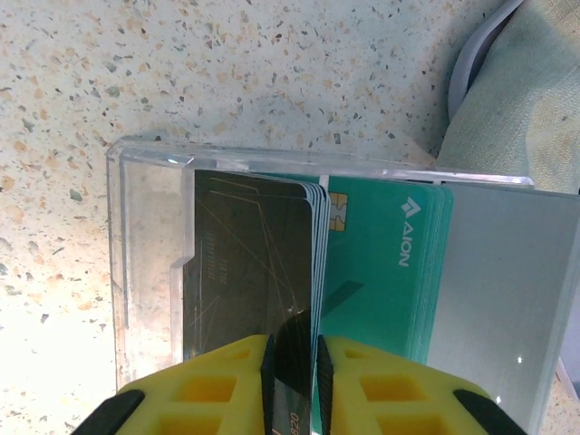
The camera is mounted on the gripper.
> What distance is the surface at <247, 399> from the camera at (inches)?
Somewhere near 2.4 in.
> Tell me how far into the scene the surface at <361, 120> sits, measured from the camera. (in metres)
Its depth is about 0.150 m.
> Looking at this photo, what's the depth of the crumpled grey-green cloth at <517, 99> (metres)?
Somewhere near 0.133 m.
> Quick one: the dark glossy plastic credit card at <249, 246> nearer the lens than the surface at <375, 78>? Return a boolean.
true
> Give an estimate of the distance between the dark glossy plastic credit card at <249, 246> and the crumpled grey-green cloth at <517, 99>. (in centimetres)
About 11.8 cm.
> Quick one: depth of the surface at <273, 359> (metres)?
It's roughly 0.086 m from the lens.
